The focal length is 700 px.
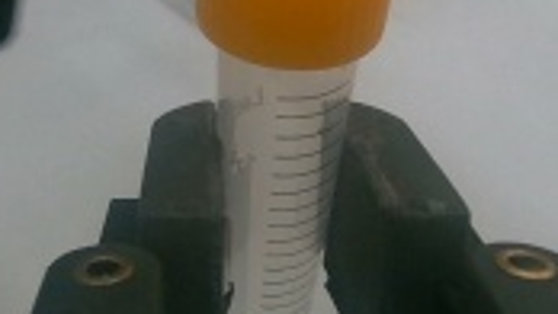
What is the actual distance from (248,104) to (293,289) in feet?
0.111

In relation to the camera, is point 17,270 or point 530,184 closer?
point 17,270

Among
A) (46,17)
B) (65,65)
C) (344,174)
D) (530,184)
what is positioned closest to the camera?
(344,174)

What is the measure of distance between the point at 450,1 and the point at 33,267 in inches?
7.97

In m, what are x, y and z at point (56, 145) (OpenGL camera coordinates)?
(-0.077, 0.004, -0.236)

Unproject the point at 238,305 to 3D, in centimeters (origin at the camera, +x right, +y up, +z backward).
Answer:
(-0.6, -2.1, -9.8)

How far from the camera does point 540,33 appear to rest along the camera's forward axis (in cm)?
29.0

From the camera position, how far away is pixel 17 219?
214mm

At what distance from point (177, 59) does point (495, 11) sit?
0.135m

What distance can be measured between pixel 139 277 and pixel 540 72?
0.239m

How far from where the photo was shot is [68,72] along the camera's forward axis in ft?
0.861

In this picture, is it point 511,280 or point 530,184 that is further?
point 530,184

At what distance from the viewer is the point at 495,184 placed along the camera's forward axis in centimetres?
23.3

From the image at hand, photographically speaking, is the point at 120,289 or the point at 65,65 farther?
the point at 65,65

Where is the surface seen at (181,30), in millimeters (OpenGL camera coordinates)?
(-40, 51, -283)

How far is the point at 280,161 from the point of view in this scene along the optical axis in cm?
7.7

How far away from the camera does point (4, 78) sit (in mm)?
259

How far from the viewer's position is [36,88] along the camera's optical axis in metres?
0.256

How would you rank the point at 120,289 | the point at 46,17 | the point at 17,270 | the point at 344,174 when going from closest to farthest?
the point at 120,289, the point at 344,174, the point at 17,270, the point at 46,17

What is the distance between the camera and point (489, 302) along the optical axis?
6.9cm

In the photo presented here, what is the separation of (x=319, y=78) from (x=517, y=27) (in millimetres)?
246

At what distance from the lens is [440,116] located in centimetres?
25.4
